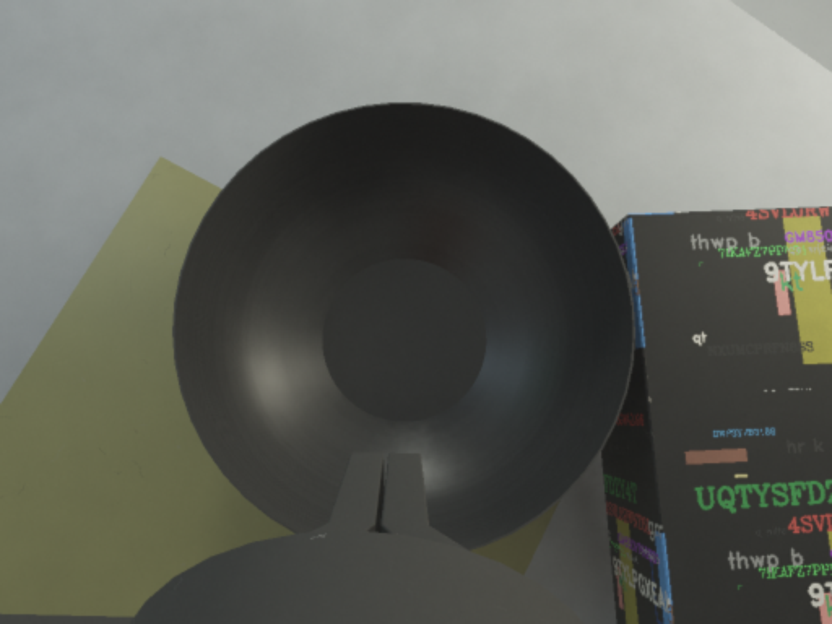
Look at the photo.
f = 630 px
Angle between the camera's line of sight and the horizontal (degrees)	81°
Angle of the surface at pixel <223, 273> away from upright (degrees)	25°
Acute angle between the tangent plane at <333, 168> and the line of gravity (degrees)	29°
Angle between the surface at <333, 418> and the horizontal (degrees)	29°
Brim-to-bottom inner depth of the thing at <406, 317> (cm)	8.2 cm
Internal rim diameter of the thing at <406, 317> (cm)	21.3 cm
